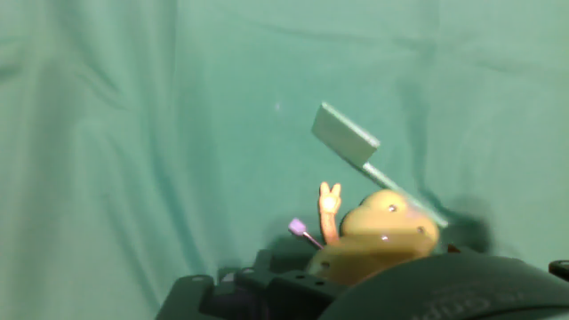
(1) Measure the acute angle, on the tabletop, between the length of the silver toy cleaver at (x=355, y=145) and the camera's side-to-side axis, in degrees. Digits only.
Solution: 40
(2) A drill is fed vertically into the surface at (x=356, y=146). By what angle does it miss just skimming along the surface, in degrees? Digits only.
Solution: 43
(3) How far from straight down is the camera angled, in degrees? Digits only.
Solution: 3
